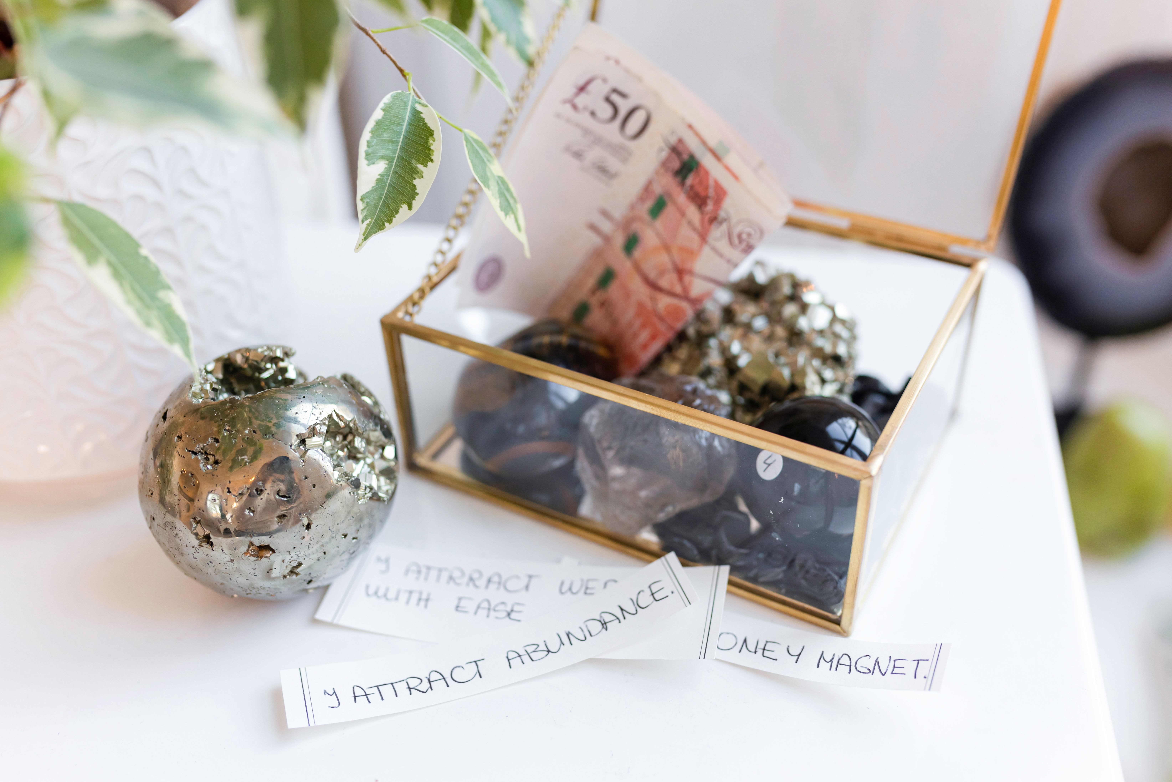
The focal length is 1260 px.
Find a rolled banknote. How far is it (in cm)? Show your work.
Pixel: (621, 205)
Edge pixels: (563, 320), (682, 88)
Size in pixels = sqrt((682 - 563)**2 + (320 - 88)**2) = 261 px
Actual size ~ 7.2 cm
Distance from the camera = focal length * actual size / size in pixels = 1260 * 7.2 / 261 = 34.8 cm
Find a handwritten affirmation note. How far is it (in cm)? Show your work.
Pixel: (489, 652)
Edge pixels: (285, 715), (693, 592)
Size in pixels = sqrt((693 - 285)**2 + (715 - 592)**2) = 426 px
Actual size ~ 10.4 cm
Distance from the camera = focal length * actual size / size in pixels = 1260 * 10.4 / 426 = 30.8 cm
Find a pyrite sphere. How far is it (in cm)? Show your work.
Pixel: (267, 475)
Edge pixels: (138, 498), (394, 449)
Size in pixels = sqrt((394 - 138)**2 + (498 - 449)**2) = 261 px
Actual size ~ 6.0 cm
Distance from the camera = focal length * actual size / size in pixels = 1260 * 6.0 / 261 = 29.0 cm
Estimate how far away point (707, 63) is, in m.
0.409
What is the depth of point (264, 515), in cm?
28.5
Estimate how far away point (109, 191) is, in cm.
31.1
